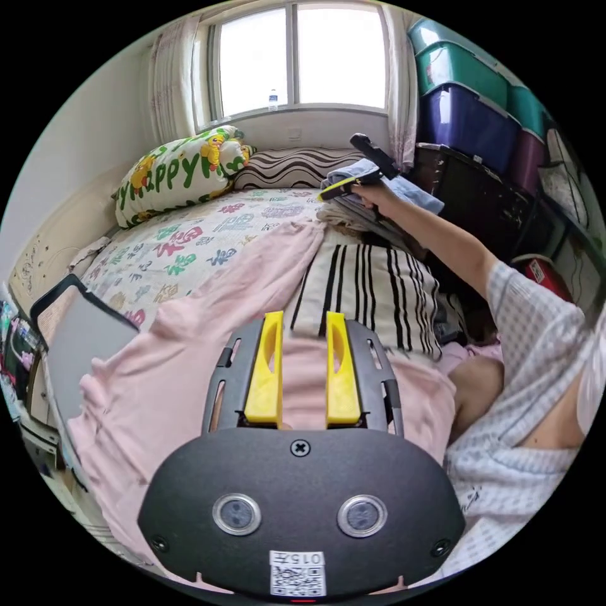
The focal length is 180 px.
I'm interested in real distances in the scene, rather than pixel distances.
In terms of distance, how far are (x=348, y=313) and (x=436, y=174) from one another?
0.747 meters

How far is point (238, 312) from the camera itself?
348 millimetres

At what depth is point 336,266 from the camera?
414mm

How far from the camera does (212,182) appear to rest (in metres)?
0.794

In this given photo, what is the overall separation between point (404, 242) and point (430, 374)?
16.22 inches

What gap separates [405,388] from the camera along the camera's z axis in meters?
0.237

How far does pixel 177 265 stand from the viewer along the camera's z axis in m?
0.476

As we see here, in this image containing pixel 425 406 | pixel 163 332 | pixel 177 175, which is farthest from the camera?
pixel 177 175

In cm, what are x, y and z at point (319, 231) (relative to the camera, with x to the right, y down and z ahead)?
(4.4, -24.7, 54.1)

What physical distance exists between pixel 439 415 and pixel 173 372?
0.464 meters

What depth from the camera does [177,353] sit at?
0.275 m

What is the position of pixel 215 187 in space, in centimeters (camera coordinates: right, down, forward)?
(-54.0, -72.4, 83.9)

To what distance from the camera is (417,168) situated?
2.200ft

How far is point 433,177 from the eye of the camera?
522 millimetres

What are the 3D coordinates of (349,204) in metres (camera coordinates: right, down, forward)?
(0.144, -0.341, 0.517)

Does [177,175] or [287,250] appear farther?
[177,175]

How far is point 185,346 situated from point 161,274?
349mm

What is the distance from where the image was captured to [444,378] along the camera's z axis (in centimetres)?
24.5

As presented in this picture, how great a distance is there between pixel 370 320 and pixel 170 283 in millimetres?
542

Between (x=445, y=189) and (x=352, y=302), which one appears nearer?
(x=352, y=302)

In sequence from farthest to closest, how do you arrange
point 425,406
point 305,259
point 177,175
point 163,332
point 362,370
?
point 177,175
point 305,259
point 163,332
point 425,406
point 362,370

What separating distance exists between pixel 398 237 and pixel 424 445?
0.546m

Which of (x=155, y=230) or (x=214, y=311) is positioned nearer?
(x=214, y=311)
